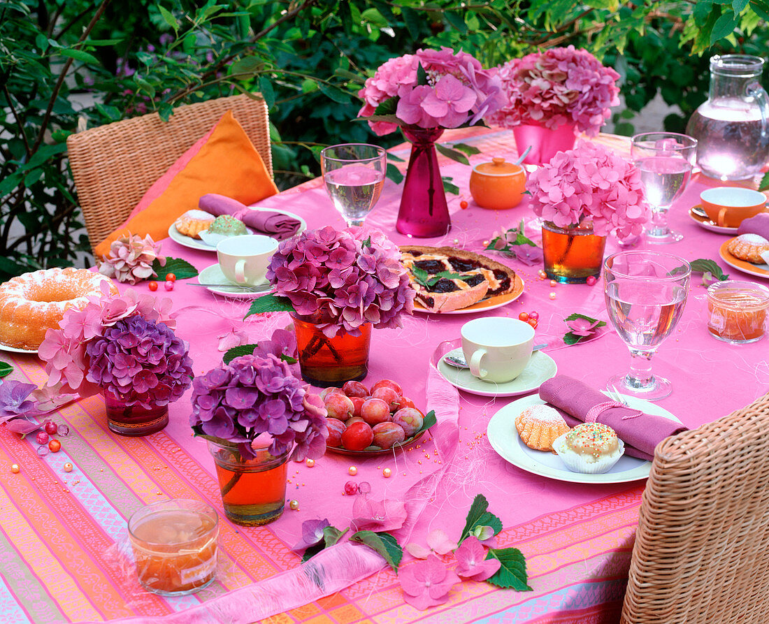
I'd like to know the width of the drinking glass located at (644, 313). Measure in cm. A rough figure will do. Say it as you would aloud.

nine centimetres

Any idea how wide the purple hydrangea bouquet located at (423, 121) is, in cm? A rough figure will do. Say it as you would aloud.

twenty centimetres

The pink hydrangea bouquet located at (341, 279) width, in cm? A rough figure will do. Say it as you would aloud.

sixteen centimetres

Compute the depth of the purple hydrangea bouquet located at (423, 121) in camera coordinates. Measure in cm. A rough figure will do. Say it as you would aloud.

one hundred eighty-four centimetres

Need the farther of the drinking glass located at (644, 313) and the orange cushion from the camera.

the orange cushion

